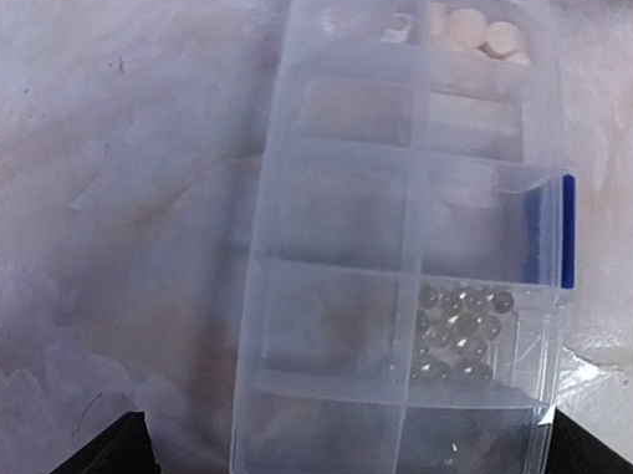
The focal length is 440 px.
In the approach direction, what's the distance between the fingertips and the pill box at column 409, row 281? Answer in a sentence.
The approach depth from the fingertips to the pill box at column 409, row 281 is about 2.4 centimeters.
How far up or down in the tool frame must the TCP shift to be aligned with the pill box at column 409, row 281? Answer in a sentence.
The TCP, moving up or down in the gripper's own frame to center on the pill box at column 409, row 281, needs to go 2.9 centimeters up.
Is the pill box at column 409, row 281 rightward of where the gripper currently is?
Yep
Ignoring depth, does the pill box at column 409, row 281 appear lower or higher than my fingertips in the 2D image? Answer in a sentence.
In the 2D image, the pill box at column 409, row 281 appears higher than the fingertips.
